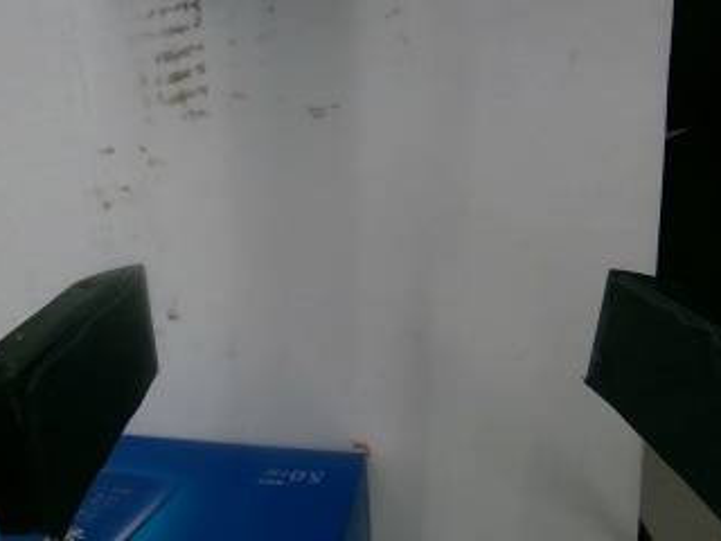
1. Which is further off, the blue cardboard box at x=239, y=497 or the surface at x=154, y=427?
The surface at x=154, y=427.
2. Does the surface at x=395, y=43 or the surface at x=43, y=172 sit farther from the camera?
The surface at x=43, y=172.
3. Camera distance of the surface at x=233, y=382?
28.6 cm.
4. How much further away from here is the surface at x=481, y=321 than the surface at x=79, y=476?
18.9 cm.
